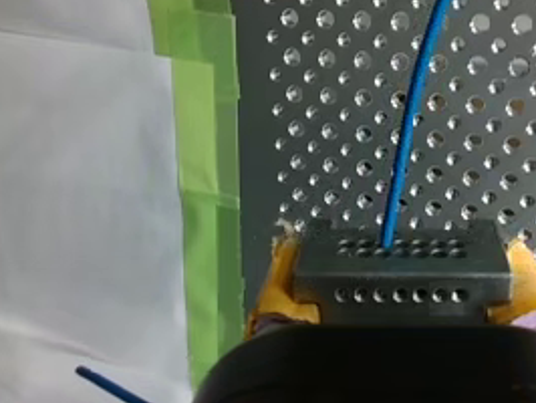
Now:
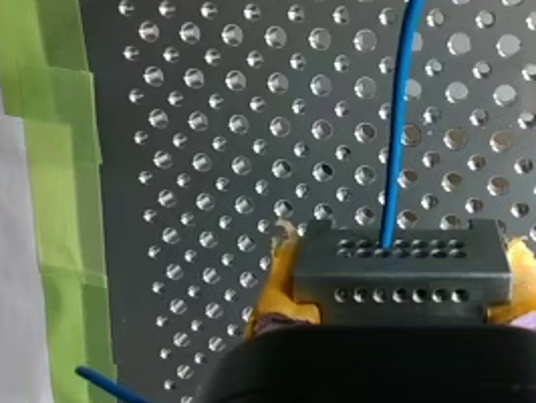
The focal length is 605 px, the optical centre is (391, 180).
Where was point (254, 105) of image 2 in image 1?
[378, 43]
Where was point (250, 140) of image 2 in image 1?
[373, 74]
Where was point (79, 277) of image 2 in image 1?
[215, 199]
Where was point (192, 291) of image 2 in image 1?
[314, 212]
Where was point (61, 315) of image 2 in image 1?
[197, 234]
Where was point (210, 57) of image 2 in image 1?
out of view
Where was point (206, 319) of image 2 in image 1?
hidden
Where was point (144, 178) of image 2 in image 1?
[276, 110]
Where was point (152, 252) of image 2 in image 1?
[280, 177]
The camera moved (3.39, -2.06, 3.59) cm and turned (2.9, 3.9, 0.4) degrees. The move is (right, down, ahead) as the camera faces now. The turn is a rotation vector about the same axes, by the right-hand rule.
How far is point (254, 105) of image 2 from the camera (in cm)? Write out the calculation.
In image 1: (378, 43)
Lens distortion: small
Without the rotation = (378, 43) rotated by (-2.9, -3.9, -0.4) degrees = (336, 75)
Shift in x = 336 - 254 = 82 px
Pixels from centre = 336 - 391 = -55 px
Depth = (focal length * move right - pixels from centre * move ahead) / shift = (605 * 3.39 - (-55) * 3.59) / 82 = (2050.95 - (-197.45)) / 82 = 2248.4 / 82 = 27.4 cm
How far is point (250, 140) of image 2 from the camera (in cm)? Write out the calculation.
In image 1: (373, 74)
Lens distortion: small
Without the rotation = (373, 74) rotated by (-2.9, -3.9, -0.4) degrees = (331, 105)
Shift in x = 331 - 250 = 81 px
Pixels from centre = 331 - 391 = -60 px
Depth = (focal length * move right - pixels from centre * move ahead) / shift = (605 * 3.39 - (-60) * 3.59) / 81 = (2050.95 - (-215.4)) / 81 = 2266.35 / 81 = 28.0 cm
